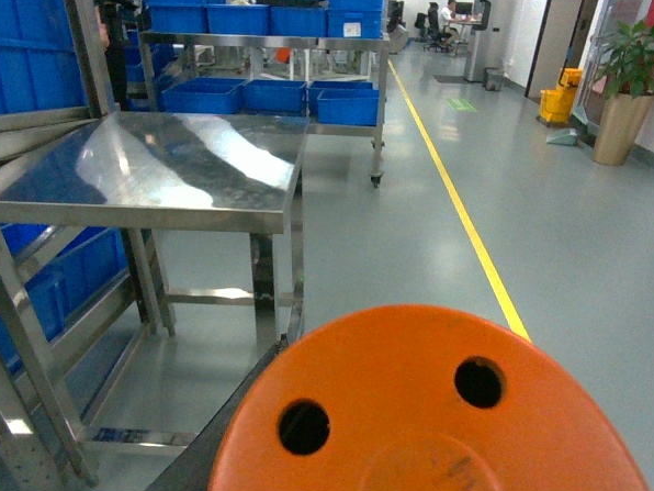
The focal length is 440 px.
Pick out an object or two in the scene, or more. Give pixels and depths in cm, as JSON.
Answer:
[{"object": "orange cap", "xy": [428, 425], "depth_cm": 6.9}]

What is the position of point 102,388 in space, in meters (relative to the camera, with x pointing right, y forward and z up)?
(-0.661, 1.281, -0.422)

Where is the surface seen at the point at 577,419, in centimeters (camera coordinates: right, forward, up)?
(3.8, 6.7, -2.7)

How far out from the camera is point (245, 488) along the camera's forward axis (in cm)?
6.4

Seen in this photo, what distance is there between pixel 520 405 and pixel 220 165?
0.86 m

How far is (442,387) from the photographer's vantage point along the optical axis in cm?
7.3

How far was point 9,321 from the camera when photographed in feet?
2.67

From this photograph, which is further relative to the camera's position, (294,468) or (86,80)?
(86,80)

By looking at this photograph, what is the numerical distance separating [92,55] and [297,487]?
4.339ft

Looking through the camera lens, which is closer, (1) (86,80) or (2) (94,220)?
(2) (94,220)

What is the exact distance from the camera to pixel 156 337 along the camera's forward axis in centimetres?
160.1

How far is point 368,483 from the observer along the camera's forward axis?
0.06m

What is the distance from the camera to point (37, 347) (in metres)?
0.86

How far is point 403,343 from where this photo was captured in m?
0.08

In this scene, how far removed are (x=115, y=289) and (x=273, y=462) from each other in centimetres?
149.5

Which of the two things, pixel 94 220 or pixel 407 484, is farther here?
pixel 94 220

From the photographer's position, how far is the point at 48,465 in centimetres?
98.4

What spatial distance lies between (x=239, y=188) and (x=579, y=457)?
74.7 centimetres
